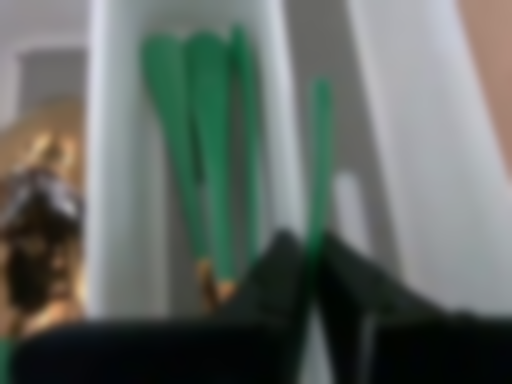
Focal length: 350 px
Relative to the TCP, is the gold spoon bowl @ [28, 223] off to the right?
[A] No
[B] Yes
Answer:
[A] No
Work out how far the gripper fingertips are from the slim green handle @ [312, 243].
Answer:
1.4 cm
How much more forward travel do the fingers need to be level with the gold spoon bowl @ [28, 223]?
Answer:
0.9 cm
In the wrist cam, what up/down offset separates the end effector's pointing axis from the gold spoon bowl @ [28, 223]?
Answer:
up 0.5 cm
